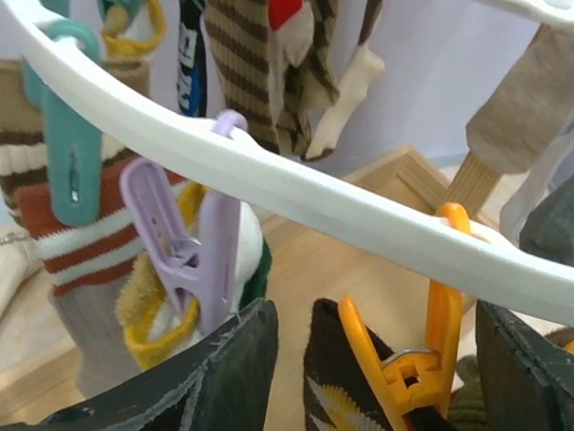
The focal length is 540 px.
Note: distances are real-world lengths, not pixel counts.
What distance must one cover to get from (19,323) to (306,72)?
1.200 feet

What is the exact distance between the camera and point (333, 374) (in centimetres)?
17.0

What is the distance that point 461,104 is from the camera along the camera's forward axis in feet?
2.390

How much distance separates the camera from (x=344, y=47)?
498mm

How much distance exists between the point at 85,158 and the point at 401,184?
58.7cm

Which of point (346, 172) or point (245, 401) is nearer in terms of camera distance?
point (245, 401)

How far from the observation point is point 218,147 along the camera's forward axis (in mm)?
124

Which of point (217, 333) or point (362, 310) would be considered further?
point (362, 310)

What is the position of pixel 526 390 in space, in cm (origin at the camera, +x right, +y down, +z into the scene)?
(4.4, 3.3, 9.3)

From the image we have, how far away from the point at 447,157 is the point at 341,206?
72.5 centimetres

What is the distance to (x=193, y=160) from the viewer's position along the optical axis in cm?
12.9

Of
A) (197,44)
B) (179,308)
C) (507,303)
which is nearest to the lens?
(507,303)

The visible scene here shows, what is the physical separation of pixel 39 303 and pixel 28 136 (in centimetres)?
40.5

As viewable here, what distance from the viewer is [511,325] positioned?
113 mm

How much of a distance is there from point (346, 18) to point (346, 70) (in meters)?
0.048

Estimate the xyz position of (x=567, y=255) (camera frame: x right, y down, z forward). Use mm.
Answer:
(232, 33, 416)

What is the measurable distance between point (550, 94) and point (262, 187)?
14.39 inches

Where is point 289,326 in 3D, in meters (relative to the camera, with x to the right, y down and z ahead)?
(0.004, 0.121, 0.585)

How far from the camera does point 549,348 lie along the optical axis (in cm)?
9.8

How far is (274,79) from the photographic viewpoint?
17.37 inches

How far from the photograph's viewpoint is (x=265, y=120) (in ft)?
1.375

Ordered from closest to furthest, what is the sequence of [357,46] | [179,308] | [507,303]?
1. [507,303]
2. [179,308]
3. [357,46]

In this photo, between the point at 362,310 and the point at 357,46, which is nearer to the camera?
the point at 357,46
